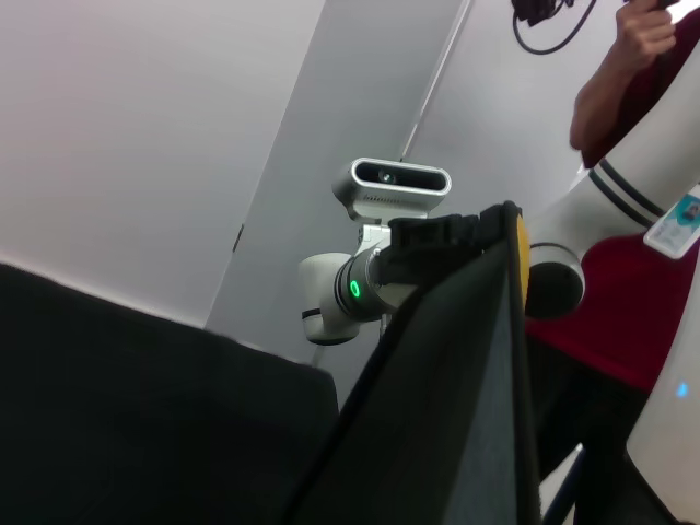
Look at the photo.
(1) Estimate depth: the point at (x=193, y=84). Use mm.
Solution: About 840 millimetres
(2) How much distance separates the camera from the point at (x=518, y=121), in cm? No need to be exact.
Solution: About 140 centimetres
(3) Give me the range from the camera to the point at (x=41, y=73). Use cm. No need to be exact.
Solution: About 81 centimetres
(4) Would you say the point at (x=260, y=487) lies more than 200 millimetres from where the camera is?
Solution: Yes
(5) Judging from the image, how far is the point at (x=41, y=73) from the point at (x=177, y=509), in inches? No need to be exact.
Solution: About 22 inches
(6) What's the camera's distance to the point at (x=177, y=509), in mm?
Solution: About 541 millimetres
